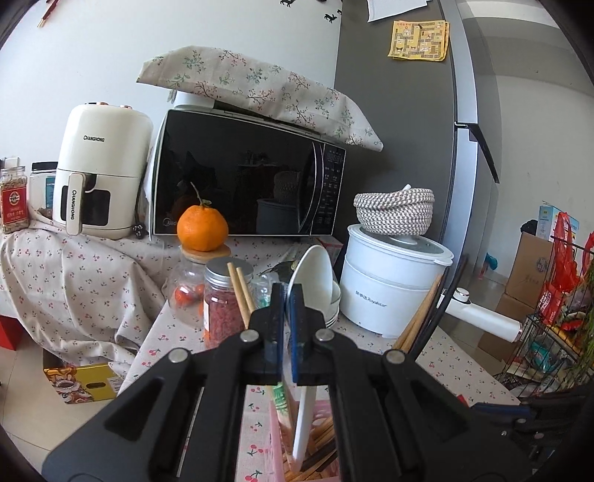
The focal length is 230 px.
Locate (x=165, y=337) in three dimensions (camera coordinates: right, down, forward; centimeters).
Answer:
(-18.6, 16.1, 28.9)

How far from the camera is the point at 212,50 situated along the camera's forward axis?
0.318 metres

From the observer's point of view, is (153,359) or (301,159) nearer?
(153,359)

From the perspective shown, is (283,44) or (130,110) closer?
(130,110)

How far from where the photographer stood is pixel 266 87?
39.3 cm

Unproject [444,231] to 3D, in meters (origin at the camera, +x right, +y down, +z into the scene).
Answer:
(0.414, -0.004, 0.499)

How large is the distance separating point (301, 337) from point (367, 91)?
874 millimetres

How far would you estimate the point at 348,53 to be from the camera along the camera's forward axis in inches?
29.10

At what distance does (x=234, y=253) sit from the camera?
1.697 ft

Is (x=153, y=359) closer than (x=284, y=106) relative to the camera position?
Yes

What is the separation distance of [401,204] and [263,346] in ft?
1.220

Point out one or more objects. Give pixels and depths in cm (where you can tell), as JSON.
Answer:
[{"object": "holder", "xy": [275, 437]}, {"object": "white spoon", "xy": [311, 275]}, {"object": "microwave", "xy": [245, 174], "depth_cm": 45.2}, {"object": "air fryer", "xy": [100, 174], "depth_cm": 33.4}]

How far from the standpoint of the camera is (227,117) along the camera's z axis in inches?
15.51

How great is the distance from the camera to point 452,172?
472 mm

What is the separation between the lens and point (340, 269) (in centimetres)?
73.6

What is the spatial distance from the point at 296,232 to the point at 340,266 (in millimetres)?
263

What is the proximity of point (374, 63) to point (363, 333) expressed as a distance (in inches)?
34.99

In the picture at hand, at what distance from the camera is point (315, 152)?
0.512 metres
